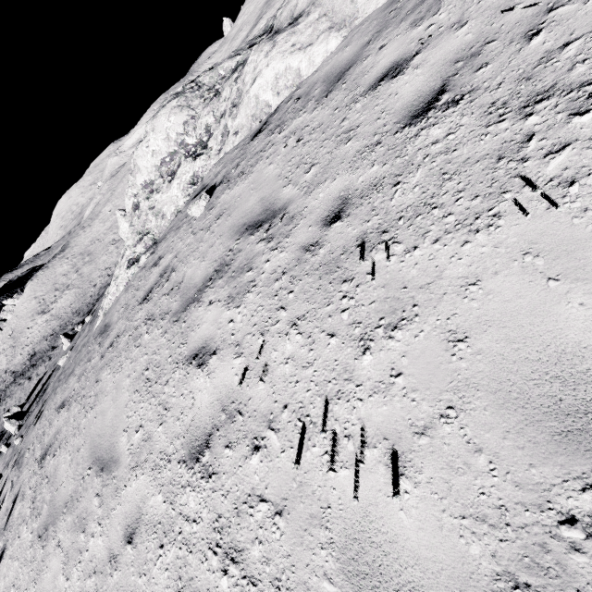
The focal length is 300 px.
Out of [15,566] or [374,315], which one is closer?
[374,315]

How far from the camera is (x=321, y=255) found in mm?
3000

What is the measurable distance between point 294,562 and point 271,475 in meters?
0.56

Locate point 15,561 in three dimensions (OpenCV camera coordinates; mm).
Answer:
(-4794, 4526, 5055)

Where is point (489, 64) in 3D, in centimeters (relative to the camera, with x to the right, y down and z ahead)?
(171, -204, 261)

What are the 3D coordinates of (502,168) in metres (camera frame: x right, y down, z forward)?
(1.48, -0.91, 2.11)

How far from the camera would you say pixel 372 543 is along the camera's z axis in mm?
1771

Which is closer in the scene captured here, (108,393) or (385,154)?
(385,154)

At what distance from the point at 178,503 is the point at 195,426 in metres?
0.72

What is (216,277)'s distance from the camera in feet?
14.1

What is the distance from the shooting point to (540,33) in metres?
2.39

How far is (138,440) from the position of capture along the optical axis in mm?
3924

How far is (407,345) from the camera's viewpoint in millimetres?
2041

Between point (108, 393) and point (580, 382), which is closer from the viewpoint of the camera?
point (580, 382)

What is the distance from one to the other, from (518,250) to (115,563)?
496cm

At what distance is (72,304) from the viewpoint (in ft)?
159

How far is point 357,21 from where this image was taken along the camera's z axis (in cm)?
500

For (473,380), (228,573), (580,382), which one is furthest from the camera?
(228,573)

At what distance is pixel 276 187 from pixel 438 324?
317 cm

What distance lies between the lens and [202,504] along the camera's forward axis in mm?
2779

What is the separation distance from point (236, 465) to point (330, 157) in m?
3.52

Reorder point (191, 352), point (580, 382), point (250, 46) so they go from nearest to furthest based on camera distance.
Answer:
1. point (580, 382)
2. point (191, 352)
3. point (250, 46)

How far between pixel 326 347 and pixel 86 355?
25.2ft
